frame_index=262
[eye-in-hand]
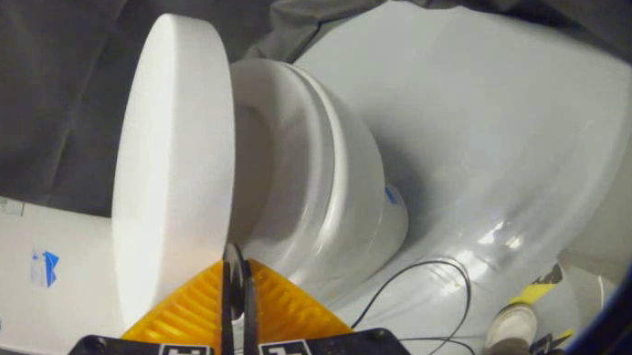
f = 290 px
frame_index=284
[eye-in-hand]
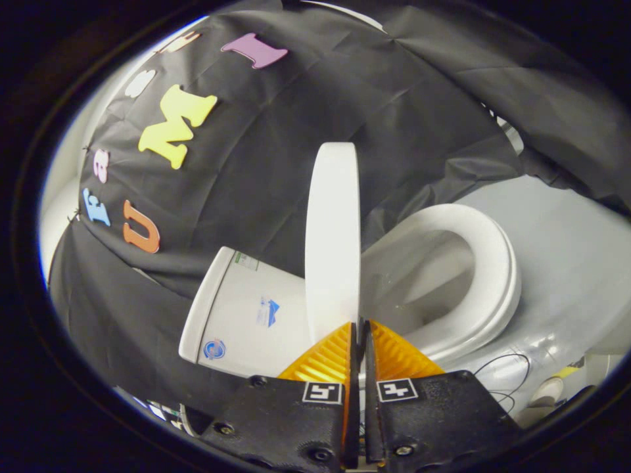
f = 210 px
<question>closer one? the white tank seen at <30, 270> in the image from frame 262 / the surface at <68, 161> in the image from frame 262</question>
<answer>the white tank seen at <30, 270> in the image from frame 262</answer>
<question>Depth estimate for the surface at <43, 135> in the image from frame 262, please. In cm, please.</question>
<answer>approx. 64.1cm</answer>
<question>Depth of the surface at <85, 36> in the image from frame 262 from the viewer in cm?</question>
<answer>approx. 57.2cm</answer>
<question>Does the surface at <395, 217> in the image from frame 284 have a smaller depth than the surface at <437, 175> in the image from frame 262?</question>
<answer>no</answer>
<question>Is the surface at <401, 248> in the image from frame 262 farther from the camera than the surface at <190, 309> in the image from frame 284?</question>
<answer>yes</answer>
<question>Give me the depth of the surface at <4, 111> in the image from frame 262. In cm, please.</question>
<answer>approx. 48.6cm</answer>
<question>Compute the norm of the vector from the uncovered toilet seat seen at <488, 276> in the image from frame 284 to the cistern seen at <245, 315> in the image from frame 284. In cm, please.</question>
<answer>approx. 48.7cm</answer>
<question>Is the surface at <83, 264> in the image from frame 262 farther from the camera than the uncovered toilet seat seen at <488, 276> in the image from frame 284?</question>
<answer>yes</answer>
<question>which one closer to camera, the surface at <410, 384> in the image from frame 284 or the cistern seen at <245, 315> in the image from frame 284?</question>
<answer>the surface at <410, 384> in the image from frame 284</answer>
